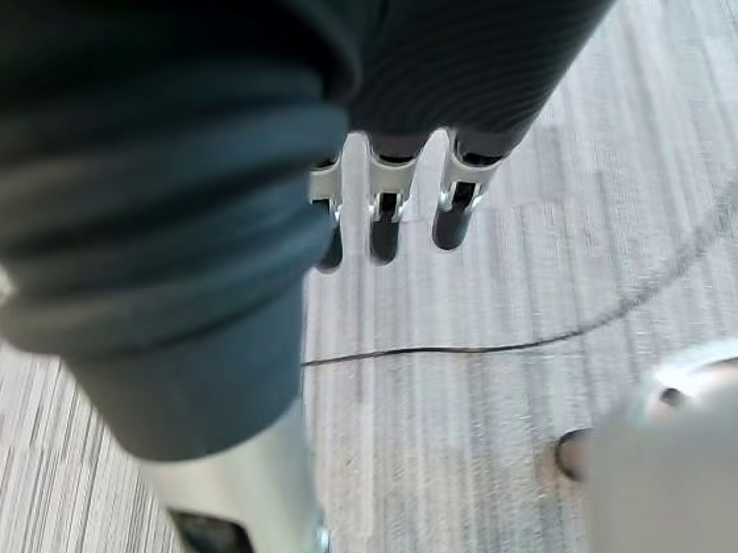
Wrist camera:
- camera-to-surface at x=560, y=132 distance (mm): 628
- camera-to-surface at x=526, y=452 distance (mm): 524
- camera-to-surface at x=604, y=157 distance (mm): 599
